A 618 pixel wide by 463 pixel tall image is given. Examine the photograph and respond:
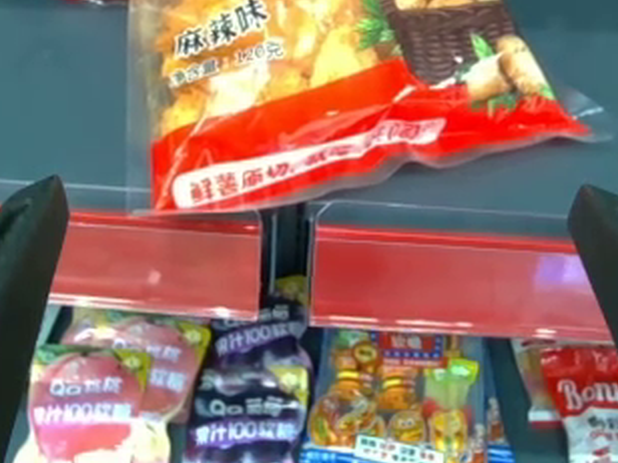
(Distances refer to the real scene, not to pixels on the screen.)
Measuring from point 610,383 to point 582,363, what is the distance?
2.8cm

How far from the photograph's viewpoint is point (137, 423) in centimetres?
55.1

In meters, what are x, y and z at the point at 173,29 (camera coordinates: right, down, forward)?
(-0.049, -0.073, 0.234)

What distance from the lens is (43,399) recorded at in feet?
1.781

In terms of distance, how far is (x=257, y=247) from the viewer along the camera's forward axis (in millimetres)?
244

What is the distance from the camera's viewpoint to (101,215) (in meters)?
0.243

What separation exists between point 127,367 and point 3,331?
50.3 cm

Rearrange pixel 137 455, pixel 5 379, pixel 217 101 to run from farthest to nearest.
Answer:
pixel 137 455 > pixel 217 101 > pixel 5 379

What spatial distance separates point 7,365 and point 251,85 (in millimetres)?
151

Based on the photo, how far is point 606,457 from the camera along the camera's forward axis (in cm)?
54.3

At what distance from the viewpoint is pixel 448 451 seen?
0.534 m

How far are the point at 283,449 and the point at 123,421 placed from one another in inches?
5.48

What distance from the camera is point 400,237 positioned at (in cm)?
24.0

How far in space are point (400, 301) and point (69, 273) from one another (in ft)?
0.425

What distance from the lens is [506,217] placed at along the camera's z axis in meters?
0.247

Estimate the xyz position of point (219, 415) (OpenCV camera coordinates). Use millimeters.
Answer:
(-79, 162, 567)

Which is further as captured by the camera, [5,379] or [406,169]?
[406,169]

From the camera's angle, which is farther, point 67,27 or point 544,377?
point 544,377

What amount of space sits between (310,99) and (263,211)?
43mm

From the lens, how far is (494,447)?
1.820 feet

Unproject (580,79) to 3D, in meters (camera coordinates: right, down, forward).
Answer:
(0.126, -0.071, 0.309)

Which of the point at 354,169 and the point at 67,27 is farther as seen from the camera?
the point at 67,27

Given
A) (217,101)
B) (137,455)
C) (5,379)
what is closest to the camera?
(5,379)
